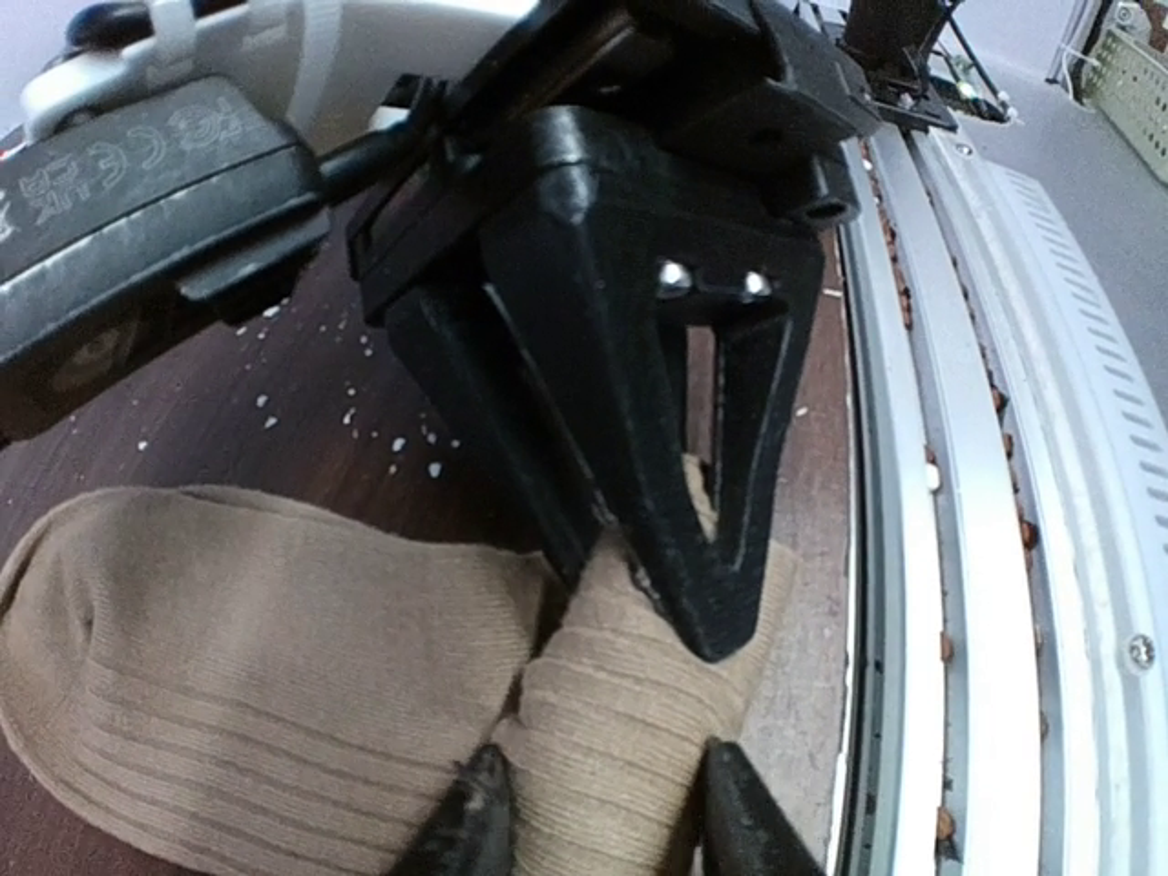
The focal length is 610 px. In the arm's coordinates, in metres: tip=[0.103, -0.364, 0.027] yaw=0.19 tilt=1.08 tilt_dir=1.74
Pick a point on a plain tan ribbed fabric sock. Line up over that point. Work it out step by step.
Plain tan ribbed fabric sock: at (249, 679)
Spot straight below the gripper: (606, 769)
Offset right in the picture: about -0.075 m
Offset up in the picture: about 0.013 m
Picture right, in the arm's axes = (cos(yaw), sin(yaw)) = (cos(0.19), sin(0.19)) = (0.982, 0.189)
Picture up, in the arm's axes = (-sin(yaw), cos(yaw)) = (-0.189, 0.982)
Move = offset right * picture right + offset up * picture up = -0.075 * (0.982, 0.189) + 0.013 * (-0.189, 0.982) = (-0.076, -0.001) m
Goal = tip + move = (0.103, -0.364) + (-0.076, -0.001) = (0.027, -0.365) m
Distance to move = sqrt((-0.076)^2 + (-0.001)^2) = 0.076 m
Lined up already (within 0.02 m)? 0.076 >= 0.02, so no
